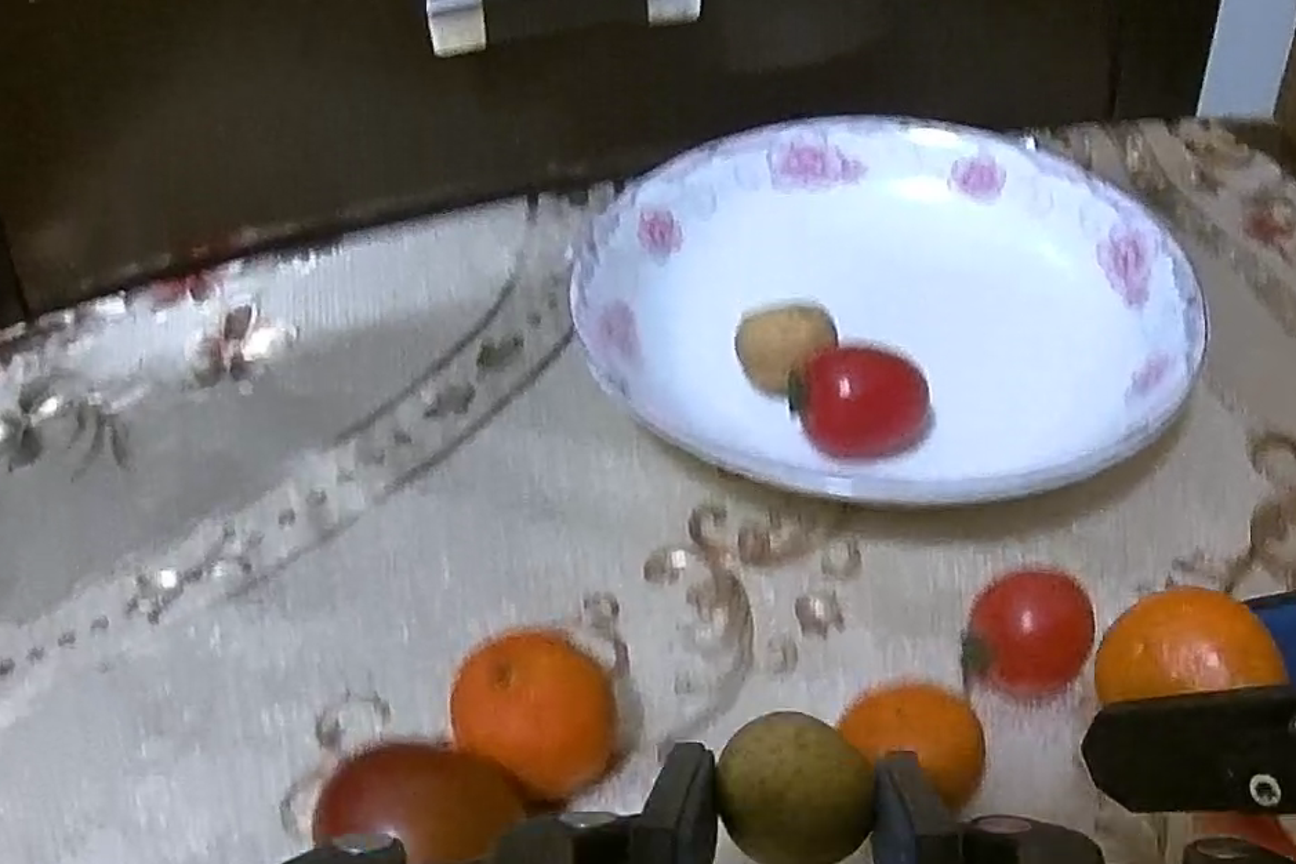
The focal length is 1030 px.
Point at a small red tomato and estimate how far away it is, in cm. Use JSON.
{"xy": [1027, 643], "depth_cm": 21.6}
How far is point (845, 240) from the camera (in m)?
0.33
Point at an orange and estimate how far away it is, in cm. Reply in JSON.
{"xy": [527, 705], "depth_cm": 19.5}
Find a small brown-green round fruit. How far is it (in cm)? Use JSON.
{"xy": [797, 792], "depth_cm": 14.4}
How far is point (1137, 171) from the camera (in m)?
0.38
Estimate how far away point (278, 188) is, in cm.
31.5
